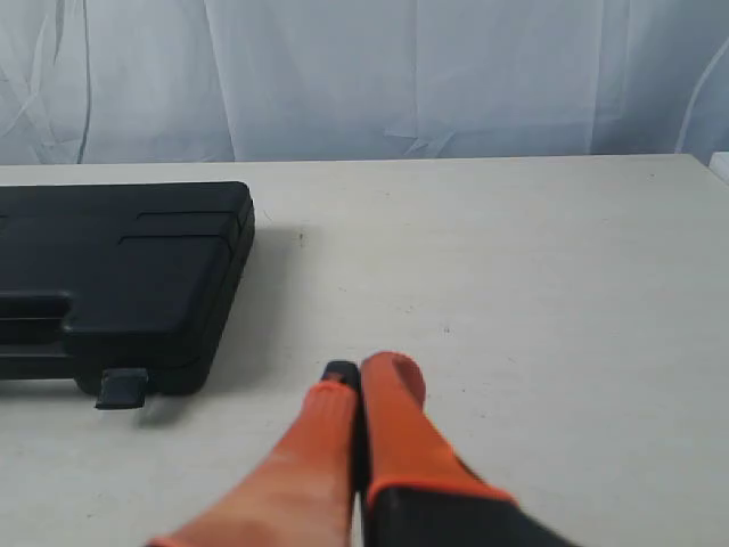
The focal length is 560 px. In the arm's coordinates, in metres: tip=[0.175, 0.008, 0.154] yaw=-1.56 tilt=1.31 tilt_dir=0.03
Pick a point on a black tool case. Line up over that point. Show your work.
Black tool case: pixel (127, 275)
Where the gripper would land: below the image
Error right in the image: about -0.165 m
Error up in the image: about 0.227 m
Image right, in the arm's axes = (cos(yaw), sin(yaw)) = (cos(-1.56), sin(-1.56)) = (0.011, -1.000)
Image up, in the arm's axes = (-sin(yaw), cos(yaw)) = (1.000, 0.011)
Move = error right * image right + error up * image up = -0.165 * (0.011, -1.000) + 0.227 * (1.000, 0.011) = (0.225, 0.167) m
Goal = tip + move = (0.175, 0.008) + (0.225, 0.167) = (0.400, 0.175) m
Distance to move = sqrt(0.225^2 + 0.167^2) = 0.280 m
Already lined up (within 0.02 m)? 0.280 >= 0.02, so no
